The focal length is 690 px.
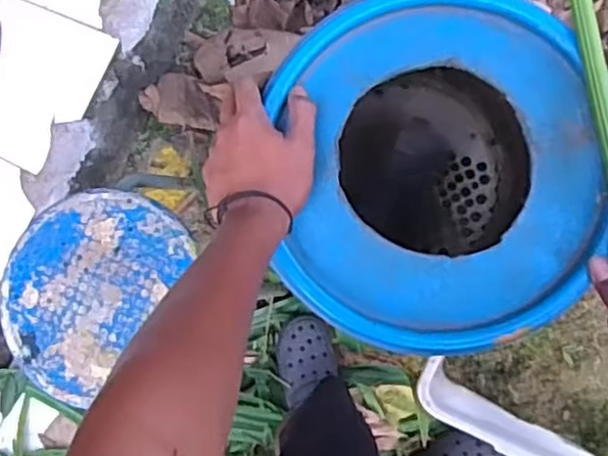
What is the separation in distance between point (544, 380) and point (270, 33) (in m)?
0.82

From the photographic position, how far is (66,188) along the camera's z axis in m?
1.30

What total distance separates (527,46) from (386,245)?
204mm

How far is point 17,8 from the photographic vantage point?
136.2 cm

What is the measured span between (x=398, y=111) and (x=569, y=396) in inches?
27.86

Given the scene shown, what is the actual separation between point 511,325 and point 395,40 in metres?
0.26

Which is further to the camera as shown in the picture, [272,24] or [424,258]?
[272,24]

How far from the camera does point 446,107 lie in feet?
3.20

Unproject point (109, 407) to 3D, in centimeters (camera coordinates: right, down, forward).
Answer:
(-9.5, 8.7, 33.0)

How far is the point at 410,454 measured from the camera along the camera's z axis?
1.41 meters

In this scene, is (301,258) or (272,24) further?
(272,24)

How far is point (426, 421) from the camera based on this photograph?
1.29 metres

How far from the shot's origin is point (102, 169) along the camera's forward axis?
137.0 cm

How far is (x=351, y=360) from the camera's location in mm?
1394

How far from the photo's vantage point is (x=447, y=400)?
51.40 inches

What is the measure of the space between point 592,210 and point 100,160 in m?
0.99

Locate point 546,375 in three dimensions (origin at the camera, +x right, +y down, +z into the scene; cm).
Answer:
(43.1, 26.7, 135.9)

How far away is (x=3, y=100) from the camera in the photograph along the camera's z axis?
4.387 ft

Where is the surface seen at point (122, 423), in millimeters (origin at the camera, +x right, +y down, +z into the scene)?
(-87, 93, 323)

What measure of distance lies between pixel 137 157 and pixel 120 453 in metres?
1.22
